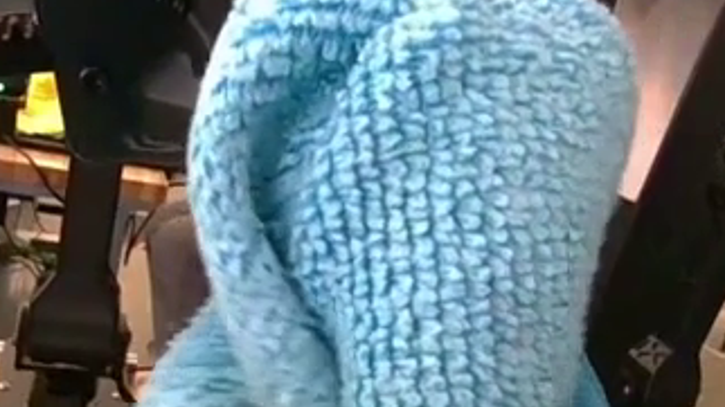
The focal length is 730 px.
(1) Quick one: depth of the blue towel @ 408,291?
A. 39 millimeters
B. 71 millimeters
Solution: B
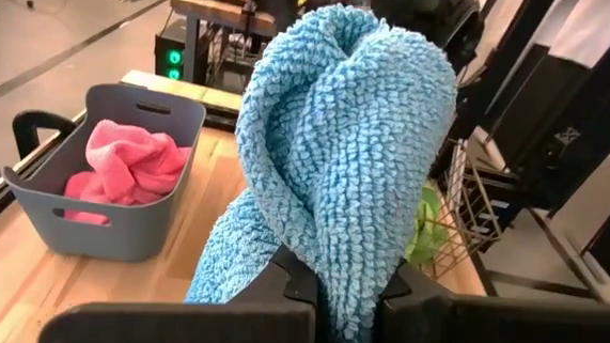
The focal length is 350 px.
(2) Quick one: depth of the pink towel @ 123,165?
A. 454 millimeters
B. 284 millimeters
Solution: A
